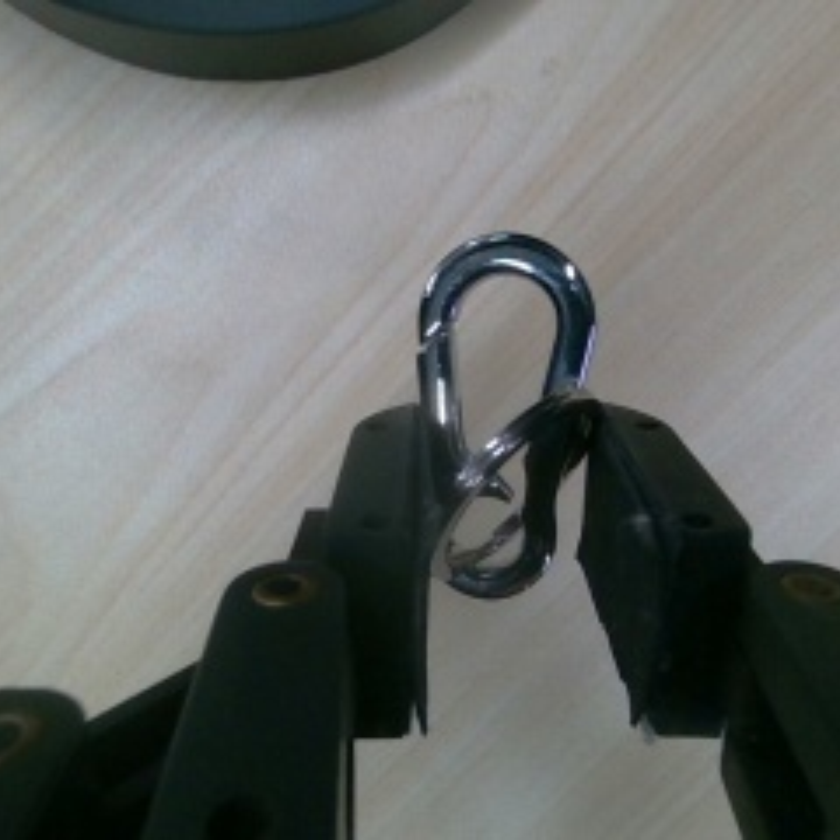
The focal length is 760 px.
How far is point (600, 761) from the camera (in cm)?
18.8
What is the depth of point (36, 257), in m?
0.152
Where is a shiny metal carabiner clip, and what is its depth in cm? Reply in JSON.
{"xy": [551, 428], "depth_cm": 10.1}
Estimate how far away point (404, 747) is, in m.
0.181
